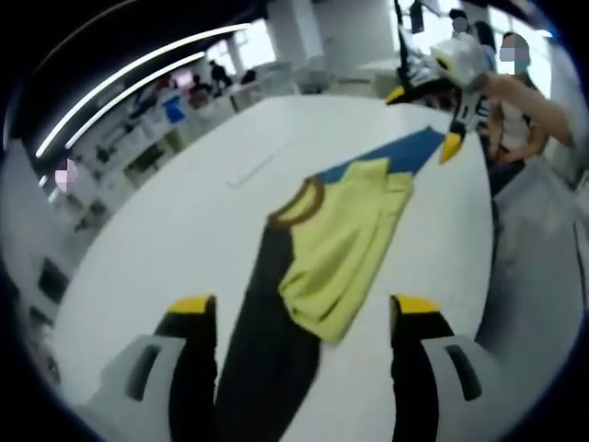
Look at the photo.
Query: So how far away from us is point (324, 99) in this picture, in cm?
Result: Roughly 84cm from the viewpoint.
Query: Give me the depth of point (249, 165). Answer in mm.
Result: Maybe 532mm.
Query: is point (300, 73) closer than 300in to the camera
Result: yes
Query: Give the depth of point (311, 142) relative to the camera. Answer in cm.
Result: 55cm from the camera.
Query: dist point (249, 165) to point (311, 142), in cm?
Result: They're about 19cm apart.
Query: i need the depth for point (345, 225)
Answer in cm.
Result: I'd say 32cm.
